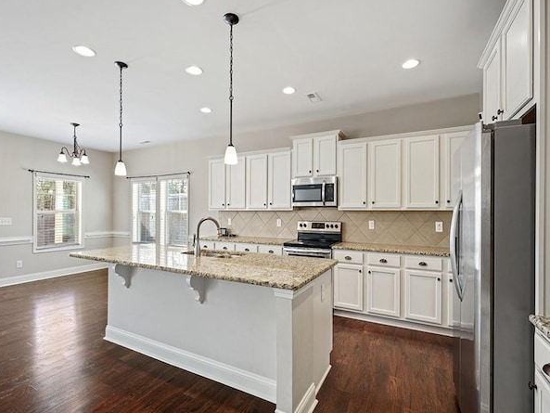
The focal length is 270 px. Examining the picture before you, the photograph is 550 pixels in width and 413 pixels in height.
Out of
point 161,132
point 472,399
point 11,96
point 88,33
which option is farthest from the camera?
point 161,132

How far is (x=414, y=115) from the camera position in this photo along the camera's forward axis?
370cm

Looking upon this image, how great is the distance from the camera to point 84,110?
12.9 feet

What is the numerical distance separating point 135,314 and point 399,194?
3.28m

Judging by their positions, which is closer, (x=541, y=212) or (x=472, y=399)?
(x=541, y=212)

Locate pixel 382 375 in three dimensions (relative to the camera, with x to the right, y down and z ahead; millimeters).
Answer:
(906, 1423, 2250)

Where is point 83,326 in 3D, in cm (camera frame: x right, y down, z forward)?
(-227, 142, 319)

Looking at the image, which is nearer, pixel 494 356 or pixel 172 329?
pixel 494 356

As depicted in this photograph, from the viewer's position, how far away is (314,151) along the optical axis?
394 centimetres

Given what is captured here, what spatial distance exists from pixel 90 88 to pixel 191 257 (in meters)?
2.48

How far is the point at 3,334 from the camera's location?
9.70 feet

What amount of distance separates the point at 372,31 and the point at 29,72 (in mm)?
3380

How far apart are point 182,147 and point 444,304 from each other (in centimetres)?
528

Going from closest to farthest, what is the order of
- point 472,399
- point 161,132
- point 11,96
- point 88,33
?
1. point 472,399
2. point 88,33
3. point 11,96
4. point 161,132

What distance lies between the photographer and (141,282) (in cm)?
258

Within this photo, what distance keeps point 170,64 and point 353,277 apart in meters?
3.13

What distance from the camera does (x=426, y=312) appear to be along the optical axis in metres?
3.02

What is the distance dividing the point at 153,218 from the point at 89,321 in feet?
10.0

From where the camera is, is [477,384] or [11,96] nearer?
[477,384]

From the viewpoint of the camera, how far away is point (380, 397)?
1.97 metres

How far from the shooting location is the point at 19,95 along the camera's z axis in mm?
3388

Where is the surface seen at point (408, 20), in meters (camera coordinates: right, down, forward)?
(1.00, -1.39, 2.07)

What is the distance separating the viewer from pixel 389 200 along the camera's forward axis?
351 cm
